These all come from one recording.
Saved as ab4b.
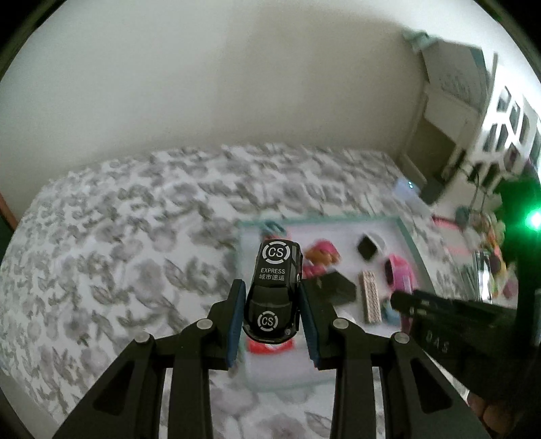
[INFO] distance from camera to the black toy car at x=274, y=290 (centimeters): 11.2
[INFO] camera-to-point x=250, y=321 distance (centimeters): 10.7
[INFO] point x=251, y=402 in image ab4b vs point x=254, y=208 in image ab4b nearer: point x=251, y=402 in image ab4b
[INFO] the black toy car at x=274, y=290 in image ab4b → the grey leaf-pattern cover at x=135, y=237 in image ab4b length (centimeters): 31.5
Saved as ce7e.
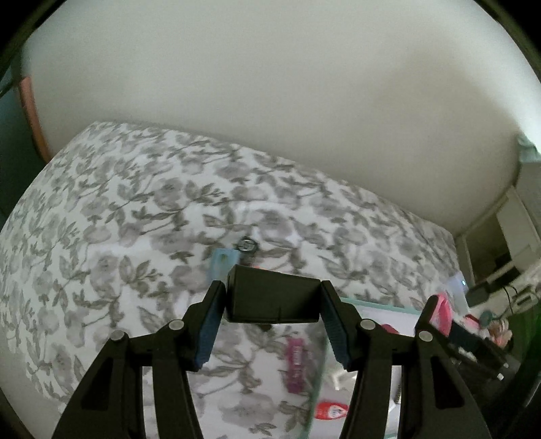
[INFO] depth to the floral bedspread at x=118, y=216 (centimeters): 30.8
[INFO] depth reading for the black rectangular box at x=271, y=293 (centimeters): 10.2
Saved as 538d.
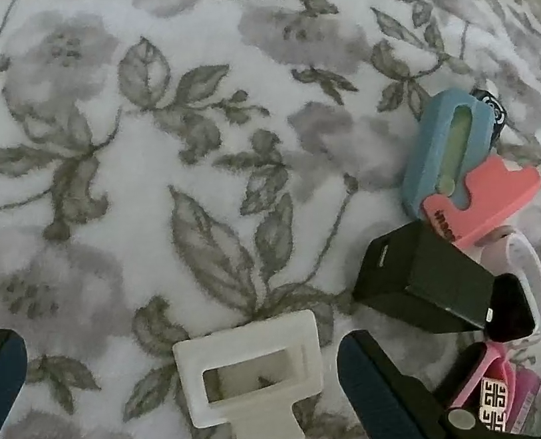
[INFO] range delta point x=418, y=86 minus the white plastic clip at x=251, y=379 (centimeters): 6.8
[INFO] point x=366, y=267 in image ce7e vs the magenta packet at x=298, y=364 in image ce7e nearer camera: magenta packet at x=298, y=364 in image ce7e
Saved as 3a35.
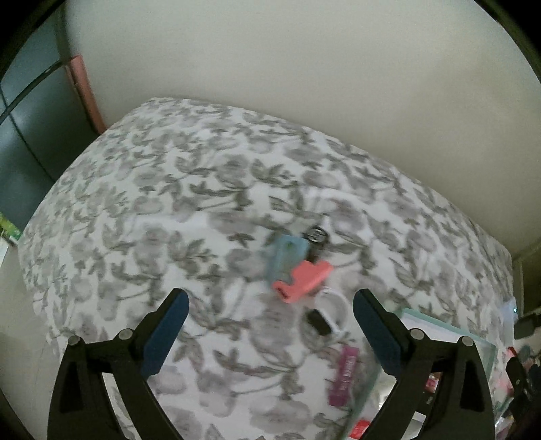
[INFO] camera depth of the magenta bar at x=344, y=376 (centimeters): 19.1
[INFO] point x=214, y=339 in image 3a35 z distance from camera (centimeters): 22.1
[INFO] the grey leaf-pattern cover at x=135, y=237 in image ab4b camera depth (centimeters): 31.5
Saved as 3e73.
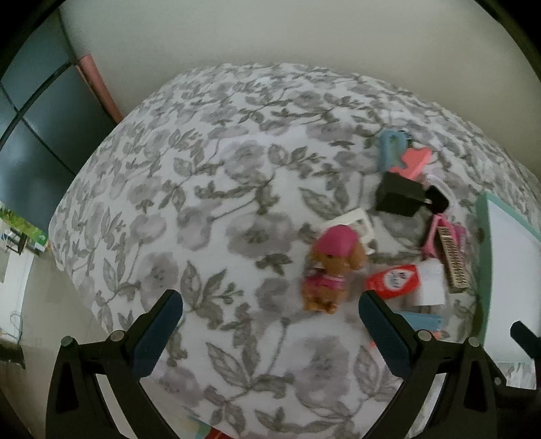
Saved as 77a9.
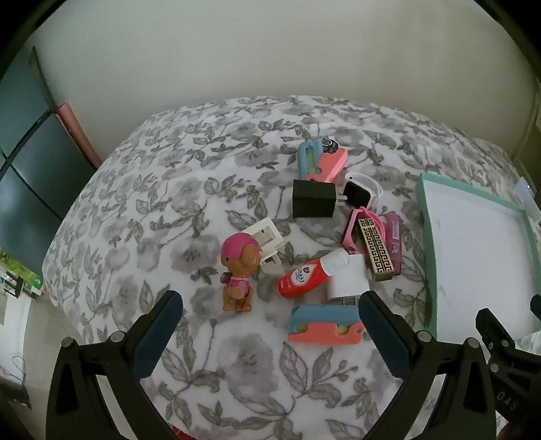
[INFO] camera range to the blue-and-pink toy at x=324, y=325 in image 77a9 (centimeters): 16.4
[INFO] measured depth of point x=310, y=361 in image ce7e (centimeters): 24.9
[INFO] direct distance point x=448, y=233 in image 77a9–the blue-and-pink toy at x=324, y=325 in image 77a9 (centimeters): 21.3
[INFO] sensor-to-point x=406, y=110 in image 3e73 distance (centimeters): 30.7
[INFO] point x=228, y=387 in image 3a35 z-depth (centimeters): 19.3
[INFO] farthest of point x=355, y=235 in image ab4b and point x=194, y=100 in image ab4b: point x=194, y=100 in image ab4b
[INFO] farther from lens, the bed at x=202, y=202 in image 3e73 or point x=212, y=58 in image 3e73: point x=212, y=58 in image 3e73
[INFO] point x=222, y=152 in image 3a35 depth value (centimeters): 37.4
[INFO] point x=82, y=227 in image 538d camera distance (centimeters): 16.0
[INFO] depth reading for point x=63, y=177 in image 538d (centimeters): 16.4
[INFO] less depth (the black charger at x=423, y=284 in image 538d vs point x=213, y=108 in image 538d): black charger at x=423, y=284 in image 538d
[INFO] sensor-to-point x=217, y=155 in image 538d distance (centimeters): 18.4
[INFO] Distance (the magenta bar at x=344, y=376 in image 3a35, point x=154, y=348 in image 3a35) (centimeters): 22.2
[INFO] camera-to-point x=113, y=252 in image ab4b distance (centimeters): 29.0
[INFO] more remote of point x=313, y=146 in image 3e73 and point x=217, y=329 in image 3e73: point x=313, y=146 in image 3e73
